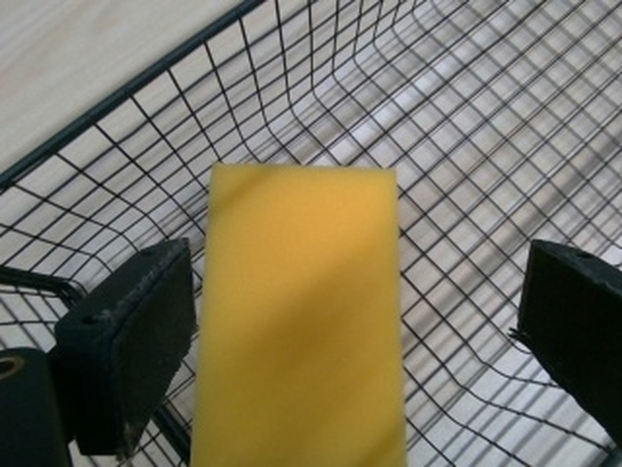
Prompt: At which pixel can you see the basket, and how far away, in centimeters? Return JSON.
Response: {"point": [539, 127], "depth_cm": 19.4}

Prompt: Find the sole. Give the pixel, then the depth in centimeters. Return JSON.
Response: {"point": null, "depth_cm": null}

